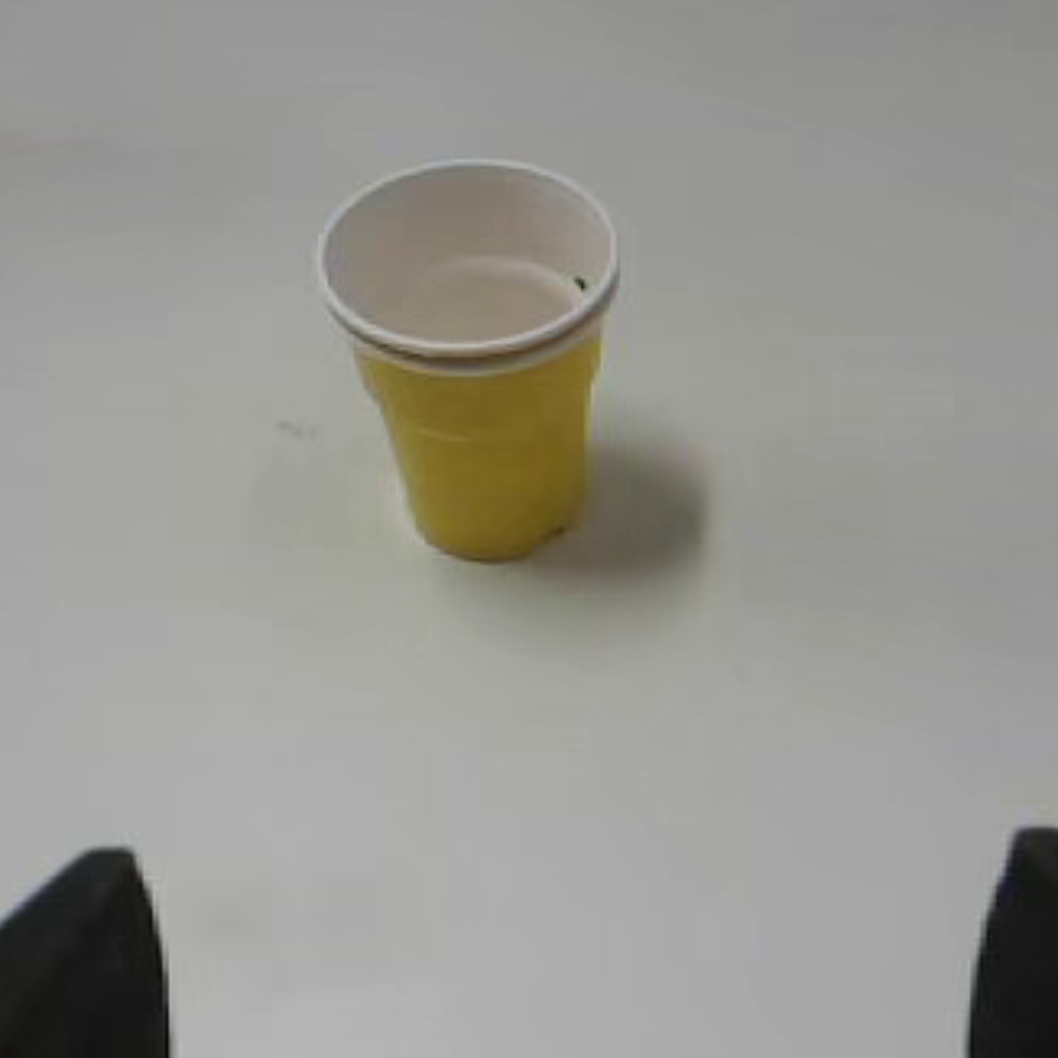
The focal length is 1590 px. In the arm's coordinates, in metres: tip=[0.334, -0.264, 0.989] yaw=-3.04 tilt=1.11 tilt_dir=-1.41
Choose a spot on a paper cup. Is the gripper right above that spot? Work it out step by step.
Paper cup: at (478, 361)
Spot straight below the gripper: below the picture
Error right in the picture ≈ -0.031 m
Error up in the picture ≈ 0.212 m
Picture right, in the arm's axes = (cos(yaw), sin(yaw)) = (cos(-3.04), sin(-3.04)) = (-0.995, -0.101)
Picture up, in the arm's axes = (-sin(yaw), cos(yaw)) = (0.101, -0.995)
Move = error right · picture right + error up · picture up = -0.031 · (-0.995, -0.101) + 0.212 · (0.101, -0.995) = (0.052, -0.208) m
Target = tip + move = (0.334, -0.264) + (0.052, -0.208) = (0.386, -0.472) m
Distance to move = √(0.052² + (-0.208)²) = 0.214 m
Lined up (within 0.02 m)? 0.214 ≥ 0.02, so no
